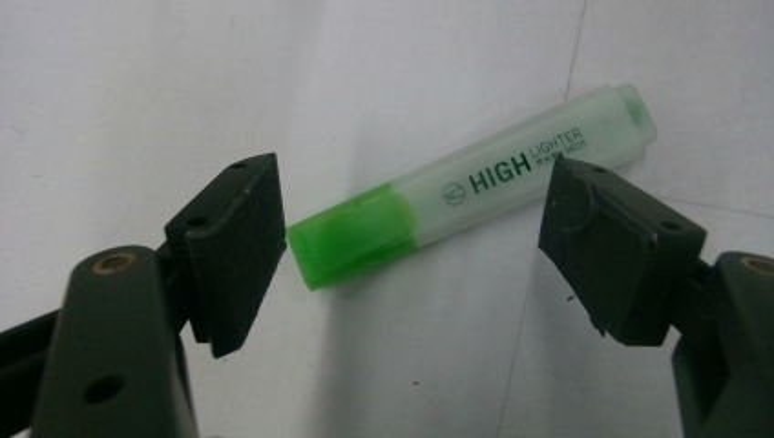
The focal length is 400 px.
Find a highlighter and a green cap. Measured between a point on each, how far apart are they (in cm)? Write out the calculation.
Highlighter: at (490, 177), depth ≈ 12.3 cm
Green cap: at (356, 236), depth ≈ 12.7 cm
Gap in the image plane ≈ 4.5 cm
Depth gap = 12.7 - 12.3 = 0.4 cm
Straight-line distance = √(gap in the image plane² + depth gap²) = √(4.5² + 0.4²) = 4.5 cm
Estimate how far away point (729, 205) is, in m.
0.13
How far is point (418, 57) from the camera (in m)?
0.14
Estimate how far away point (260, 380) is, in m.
0.14
